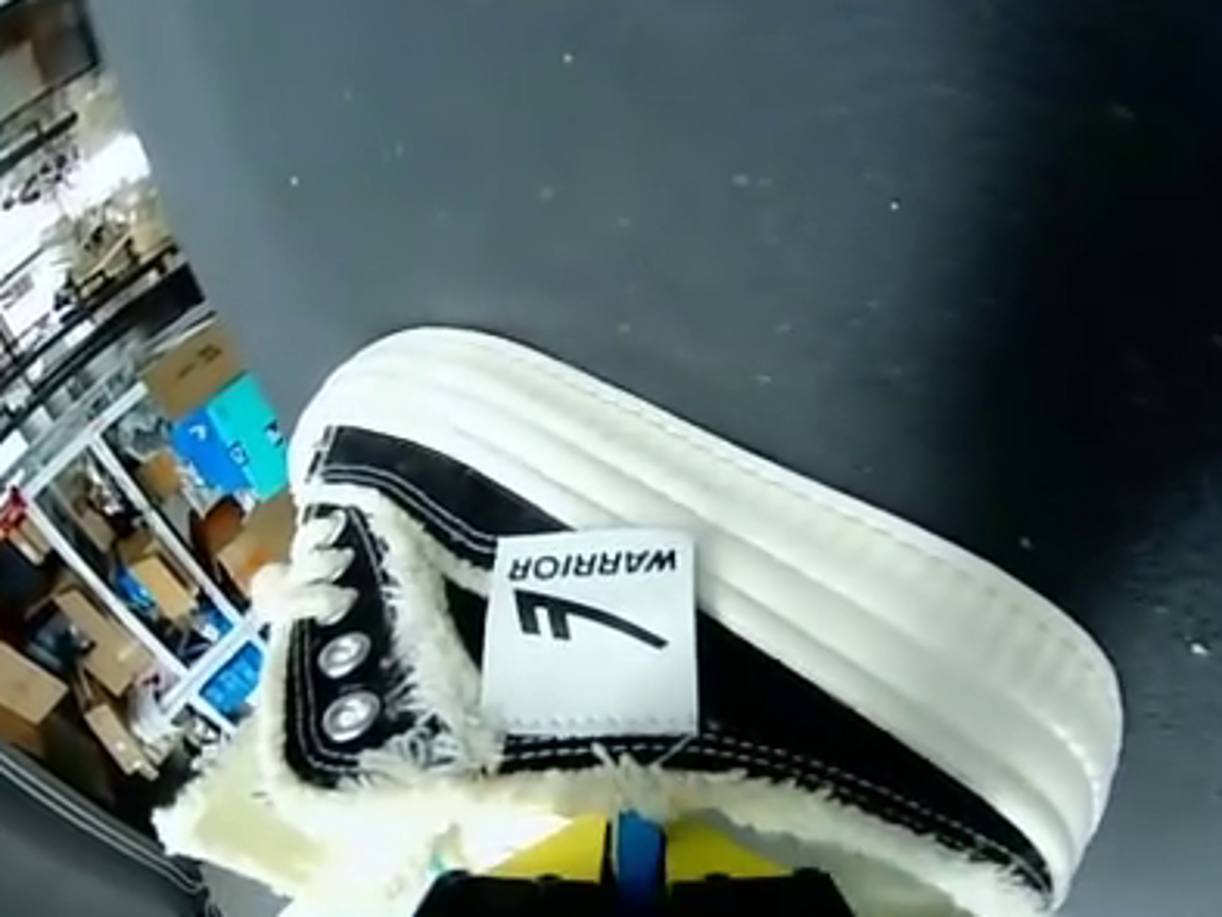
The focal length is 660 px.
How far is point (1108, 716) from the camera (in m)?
0.087
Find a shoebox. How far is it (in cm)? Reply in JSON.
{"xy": [197, 368], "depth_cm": 120.6}
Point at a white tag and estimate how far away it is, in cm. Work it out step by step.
Pixel: (592, 617)
Edge pixels: (486, 632), (694, 632)
Size in pixels = 694 - 486 = 208 px
True size: about 3.5 cm
Depth = focal length * true size / size in pixels = 660 * 3.5 / 208 = 11.1 cm
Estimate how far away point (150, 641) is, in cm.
213.7
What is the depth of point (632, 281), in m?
0.114
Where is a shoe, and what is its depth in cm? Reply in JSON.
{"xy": [909, 719], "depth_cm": 9.1}
